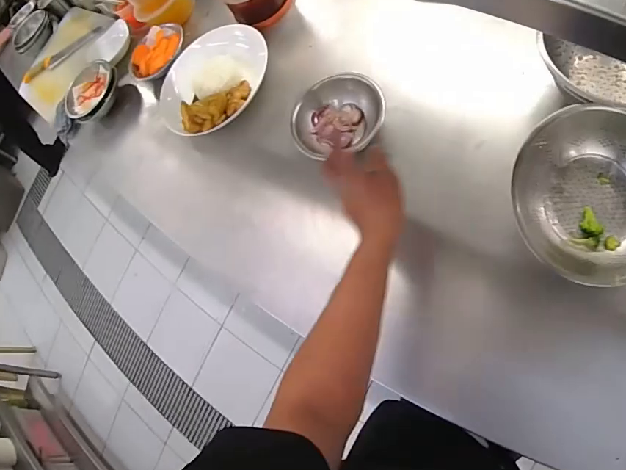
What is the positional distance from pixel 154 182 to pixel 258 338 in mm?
835

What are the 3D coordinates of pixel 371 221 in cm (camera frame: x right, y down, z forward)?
(6.8, -1.6, 52.2)

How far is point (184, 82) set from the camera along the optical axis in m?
0.872

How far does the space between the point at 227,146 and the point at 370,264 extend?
0.447 m

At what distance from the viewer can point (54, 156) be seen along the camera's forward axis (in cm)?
239.3

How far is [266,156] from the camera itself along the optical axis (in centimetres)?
80.0

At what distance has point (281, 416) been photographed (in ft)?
1.336

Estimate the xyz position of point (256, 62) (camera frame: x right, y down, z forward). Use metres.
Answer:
(-0.121, -0.322, 0.820)

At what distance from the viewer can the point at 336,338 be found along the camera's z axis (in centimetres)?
45.0

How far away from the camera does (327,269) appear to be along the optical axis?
714 mm

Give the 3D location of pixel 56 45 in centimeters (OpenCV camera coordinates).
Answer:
(-88.4, -55.0, 120.3)

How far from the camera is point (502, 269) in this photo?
59.5 cm

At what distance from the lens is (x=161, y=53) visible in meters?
0.940

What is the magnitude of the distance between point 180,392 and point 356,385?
4.986ft

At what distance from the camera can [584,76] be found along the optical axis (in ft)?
1.868

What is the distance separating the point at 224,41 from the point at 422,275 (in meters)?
0.582
